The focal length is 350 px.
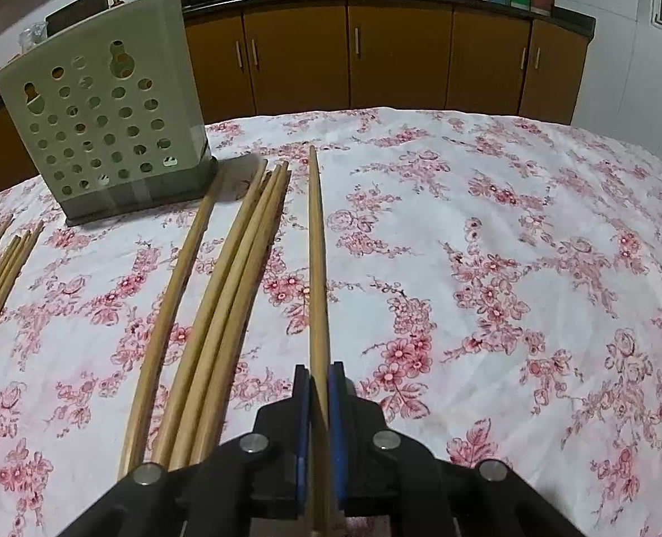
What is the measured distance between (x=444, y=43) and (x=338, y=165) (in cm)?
128.6

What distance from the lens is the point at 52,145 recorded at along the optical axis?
168mm

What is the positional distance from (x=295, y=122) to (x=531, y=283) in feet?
0.811

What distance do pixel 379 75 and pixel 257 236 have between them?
1.303 metres

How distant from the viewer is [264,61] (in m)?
1.128

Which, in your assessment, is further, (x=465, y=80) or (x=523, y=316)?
(x=465, y=80)

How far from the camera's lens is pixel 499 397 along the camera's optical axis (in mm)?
120

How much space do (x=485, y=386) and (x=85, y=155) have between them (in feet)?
0.876

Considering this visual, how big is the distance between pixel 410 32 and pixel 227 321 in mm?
1376

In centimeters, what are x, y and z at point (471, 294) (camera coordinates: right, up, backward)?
(6.9, -1.2, -15.9)

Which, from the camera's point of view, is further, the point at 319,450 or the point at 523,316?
the point at 523,316

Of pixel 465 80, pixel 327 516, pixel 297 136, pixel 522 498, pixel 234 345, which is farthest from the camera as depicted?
pixel 465 80

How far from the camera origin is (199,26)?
97.7 cm

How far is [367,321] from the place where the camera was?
0.150m

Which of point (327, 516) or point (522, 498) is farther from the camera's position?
point (327, 516)

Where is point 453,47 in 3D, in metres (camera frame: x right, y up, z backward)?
(0.498, 0.904, -1.125)

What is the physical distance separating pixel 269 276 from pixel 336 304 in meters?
0.038

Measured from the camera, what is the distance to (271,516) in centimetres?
5.8

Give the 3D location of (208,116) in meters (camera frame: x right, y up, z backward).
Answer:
(-0.495, 0.631, -1.255)

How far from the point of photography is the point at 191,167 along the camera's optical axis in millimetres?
211

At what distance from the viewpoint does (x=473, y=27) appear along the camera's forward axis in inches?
41.56

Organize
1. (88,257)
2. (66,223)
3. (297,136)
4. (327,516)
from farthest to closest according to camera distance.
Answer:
(297,136), (66,223), (88,257), (327,516)

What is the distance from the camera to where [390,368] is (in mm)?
133
